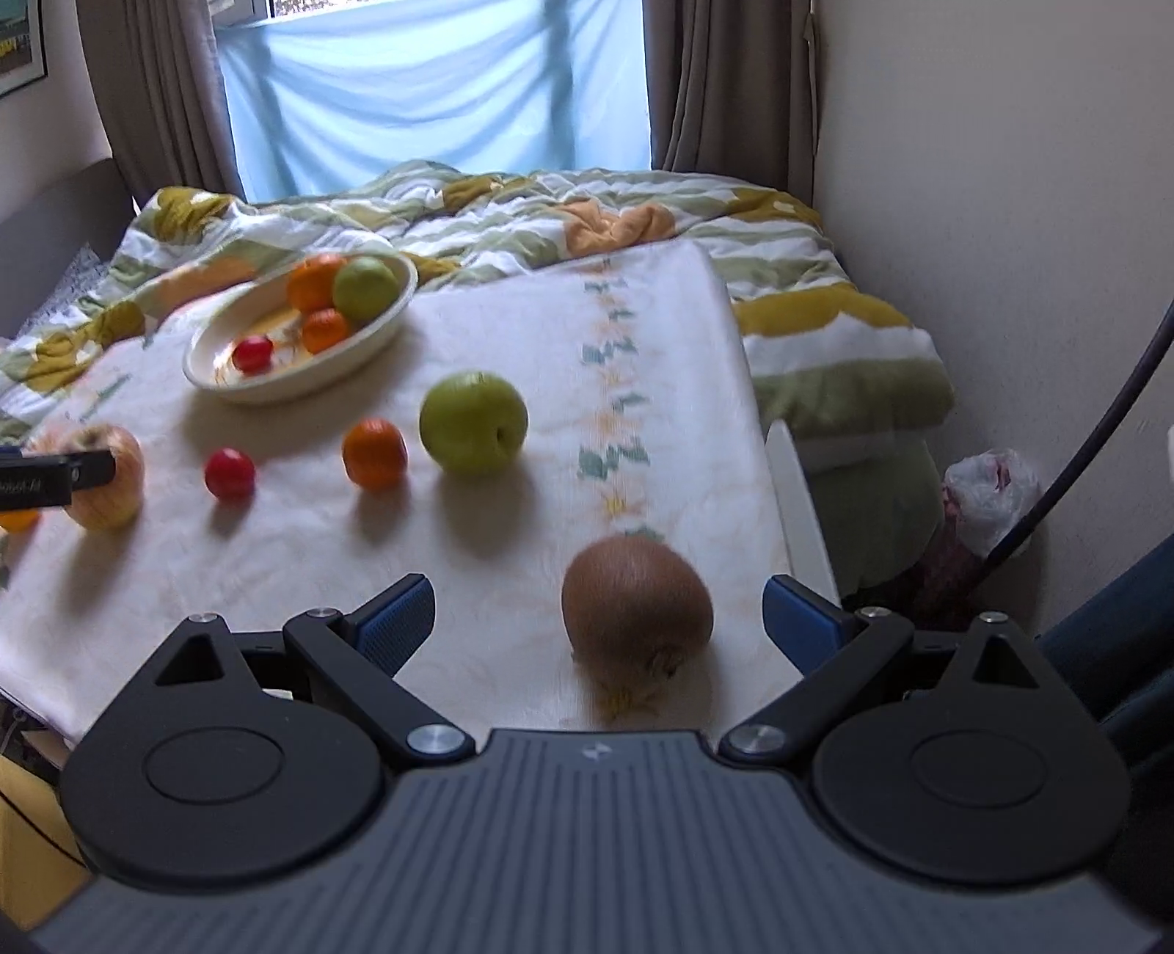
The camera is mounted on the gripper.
Query: If I put my fingers on the left side of the brown kiwi, from the camera's view, are they between the brown kiwi and the green fruit seen at column 365, row 282?
Result: yes
Query: Which statement about distance from the camera is false: the small red fruit seen at column 230, row 475 is nearer or the brown kiwi is nearer?
Result: the small red fruit is nearer
Query: Compared with the small red fruit seen at column 230, row 475, does the brown kiwi need the focus ring turned more toward infinity?
Result: no
Query: Which way should I slide the crop box to centre the small red fruit seen at column 230, row 475, left or right?
Result: left
Query: Would a hand coming straight in from the left edge of the frame pass the brown kiwi's horizontal position before reaching the green fruit seen at column 365, row 282's?
Result: no
Query: If I want a cropped picture showing the small red fruit seen at column 230, row 475 without the green apple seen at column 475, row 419, should I cut from the left or right side?
Result: right
